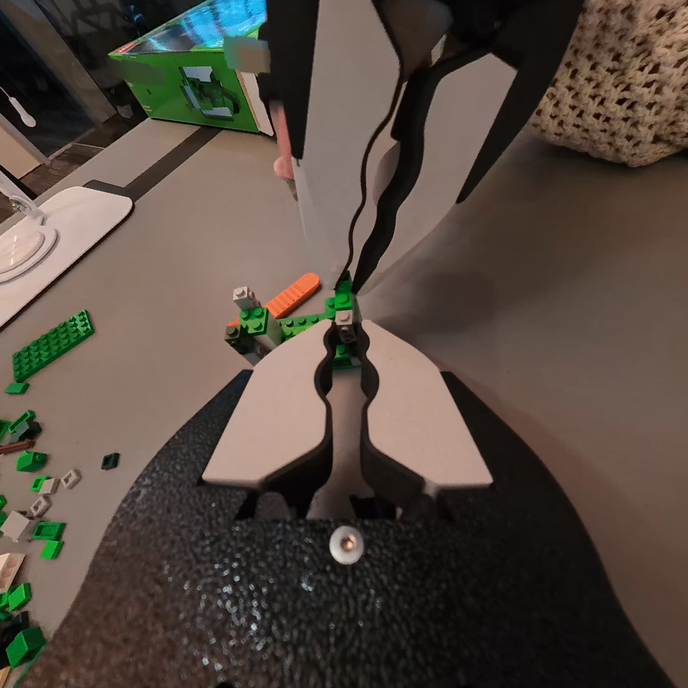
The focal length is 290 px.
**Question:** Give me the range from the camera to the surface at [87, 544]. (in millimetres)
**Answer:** Roughly 154 millimeters.

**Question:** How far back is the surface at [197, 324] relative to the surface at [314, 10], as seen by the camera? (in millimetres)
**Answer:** Roughly 143 millimeters.

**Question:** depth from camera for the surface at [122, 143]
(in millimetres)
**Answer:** Roughly 435 millimeters.

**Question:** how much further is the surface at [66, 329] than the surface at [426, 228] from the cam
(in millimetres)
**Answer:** Roughly 123 millimeters.

